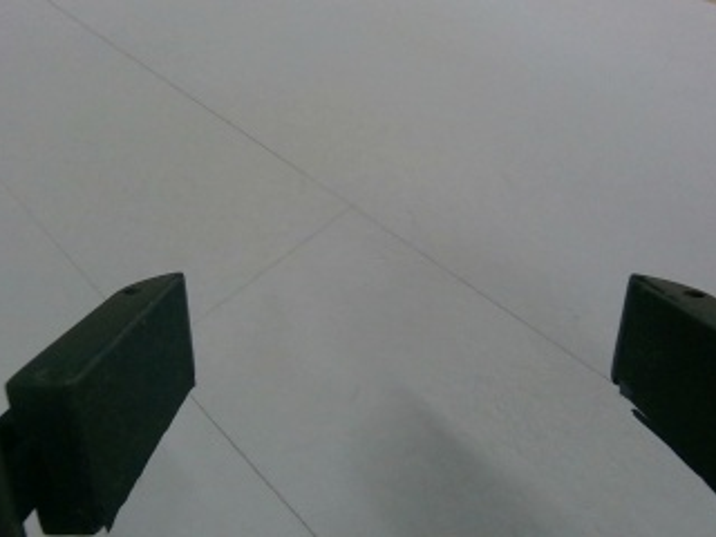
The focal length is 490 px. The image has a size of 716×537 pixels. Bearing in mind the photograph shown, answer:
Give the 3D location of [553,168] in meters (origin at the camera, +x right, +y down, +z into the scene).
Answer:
(0.087, -0.044, 0.215)

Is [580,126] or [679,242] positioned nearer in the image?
[679,242]

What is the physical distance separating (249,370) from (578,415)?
4.00 inches

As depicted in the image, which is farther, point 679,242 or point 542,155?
point 542,155

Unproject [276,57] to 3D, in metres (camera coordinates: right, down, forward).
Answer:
(-0.045, -0.117, 0.268)

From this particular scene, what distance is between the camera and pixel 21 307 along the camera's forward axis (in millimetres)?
168

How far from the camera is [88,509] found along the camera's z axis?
2.45 inches

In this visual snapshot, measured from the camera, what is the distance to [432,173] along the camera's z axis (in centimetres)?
21.2

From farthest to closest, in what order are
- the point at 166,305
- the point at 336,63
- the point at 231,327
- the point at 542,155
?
the point at 336,63
the point at 542,155
the point at 231,327
the point at 166,305

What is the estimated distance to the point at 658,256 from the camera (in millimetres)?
184

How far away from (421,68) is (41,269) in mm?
205

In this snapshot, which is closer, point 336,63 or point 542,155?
point 542,155

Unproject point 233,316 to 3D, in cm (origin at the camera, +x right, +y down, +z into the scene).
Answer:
(-4.2, 1.6, 16.6)

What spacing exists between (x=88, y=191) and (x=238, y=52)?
0.395ft

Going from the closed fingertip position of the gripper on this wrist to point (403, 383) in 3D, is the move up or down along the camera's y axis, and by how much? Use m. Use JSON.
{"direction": "down", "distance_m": 0.028}

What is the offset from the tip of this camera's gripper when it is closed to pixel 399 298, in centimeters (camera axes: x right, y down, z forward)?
(0.6, 0.2, 5.9)

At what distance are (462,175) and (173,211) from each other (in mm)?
122

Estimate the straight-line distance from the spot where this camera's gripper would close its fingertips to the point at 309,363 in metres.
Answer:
0.054

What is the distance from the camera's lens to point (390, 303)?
6.71 inches

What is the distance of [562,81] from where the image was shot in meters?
0.257

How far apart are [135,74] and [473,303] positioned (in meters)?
0.213

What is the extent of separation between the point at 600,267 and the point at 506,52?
6.03 inches

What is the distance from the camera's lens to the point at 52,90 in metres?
0.246

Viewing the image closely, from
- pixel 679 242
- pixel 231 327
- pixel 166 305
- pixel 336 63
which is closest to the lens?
pixel 166 305

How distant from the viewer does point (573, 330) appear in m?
0.164

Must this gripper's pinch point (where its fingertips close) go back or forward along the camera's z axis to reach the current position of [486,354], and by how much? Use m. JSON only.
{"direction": "forward", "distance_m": 0.046}

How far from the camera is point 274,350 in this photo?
15.8cm
